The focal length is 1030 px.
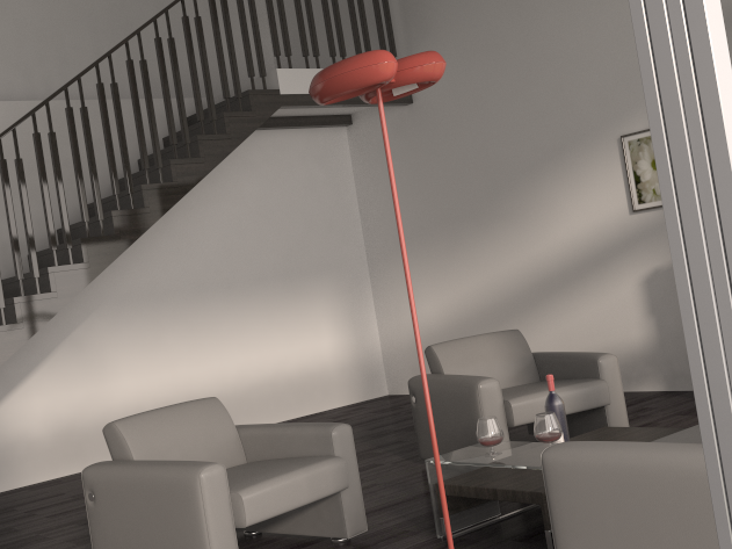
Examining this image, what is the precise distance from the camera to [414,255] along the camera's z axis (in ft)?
31.7

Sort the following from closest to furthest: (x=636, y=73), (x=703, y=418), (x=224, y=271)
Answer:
(x=703, y=418)
(x=636, y=73)
(x=224, y=271)

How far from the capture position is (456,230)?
922cm

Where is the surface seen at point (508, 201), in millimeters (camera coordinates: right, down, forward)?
(1192, -614, 8726)

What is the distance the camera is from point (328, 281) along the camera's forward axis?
9860 mm

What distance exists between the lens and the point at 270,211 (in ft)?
31.2

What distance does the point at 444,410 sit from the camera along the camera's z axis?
19.4 ft

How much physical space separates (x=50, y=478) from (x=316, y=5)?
532 centimetres

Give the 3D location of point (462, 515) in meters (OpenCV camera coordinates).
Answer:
(0.42, 1.07, 4.62)

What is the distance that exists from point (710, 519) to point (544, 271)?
5636mm

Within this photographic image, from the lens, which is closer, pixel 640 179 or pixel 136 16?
pixel 640 179

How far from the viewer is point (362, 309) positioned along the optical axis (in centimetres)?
1009

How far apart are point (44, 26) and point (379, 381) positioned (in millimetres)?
4636

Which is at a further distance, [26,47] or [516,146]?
[26,47]

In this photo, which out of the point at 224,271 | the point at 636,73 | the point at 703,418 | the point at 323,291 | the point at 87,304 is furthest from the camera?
the point at 323,291

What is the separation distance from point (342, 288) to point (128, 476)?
18.9ft

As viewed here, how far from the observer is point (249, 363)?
9.19 metres

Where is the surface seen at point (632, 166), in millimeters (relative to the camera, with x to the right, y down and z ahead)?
(1972, -801, 7769)

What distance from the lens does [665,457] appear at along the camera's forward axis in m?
3.06

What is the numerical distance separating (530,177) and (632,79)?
1208mm

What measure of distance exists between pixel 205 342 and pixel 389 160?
616cm

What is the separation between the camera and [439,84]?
9167 mm
